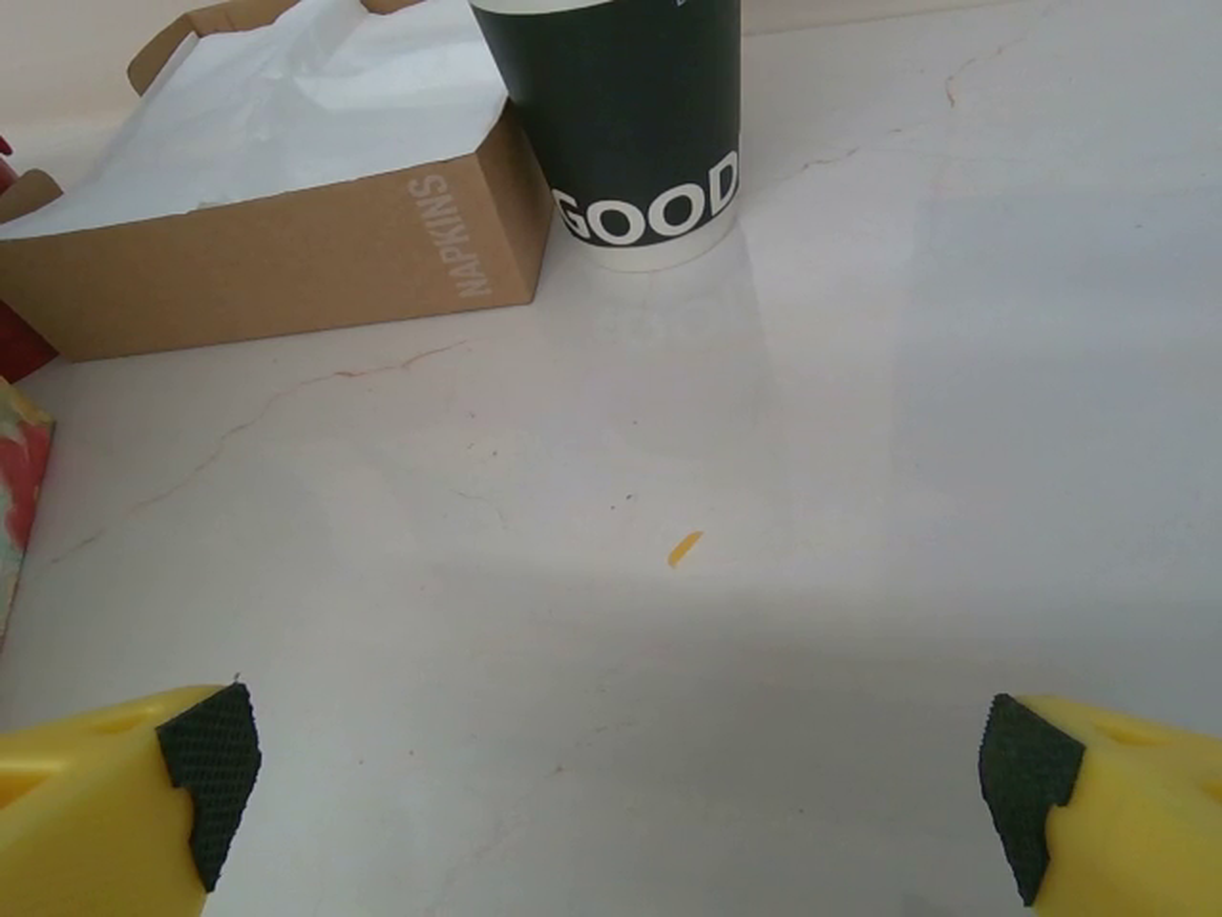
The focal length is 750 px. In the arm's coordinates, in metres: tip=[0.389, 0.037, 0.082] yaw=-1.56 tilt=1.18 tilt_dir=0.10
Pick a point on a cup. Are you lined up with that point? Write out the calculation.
Cup: at (621, 85)
Going straight down, the gripper lands at: (687, 856)
Error right in the image: about 0.002 m
Error up in the image: about 0.177 m
Image right, in the arm's axes = (cos(yaw), sin(yaw)) = (cos(-1.56), sin(-1.56)) = (0.011, -1.000)
Image up, in the arm's axes = (-sin(yaw), cos(yaw)) = (1.000, 0.011)
Move = error right * image right + error up * image up = 0.002 * (0.011, -1.000) + 0.177 * (1.000, 0.011) = (0.177, 0.000) m
New position = tip + move = (0.389, 0.037) + (0.177, 0.000) = (0.566, 0.037) m
Length of the move = sqrt(0.177^2 + 0.000^2) = 0.177 m
Lined up (within 0.02 m)? 0.177 >= 0.02, so no
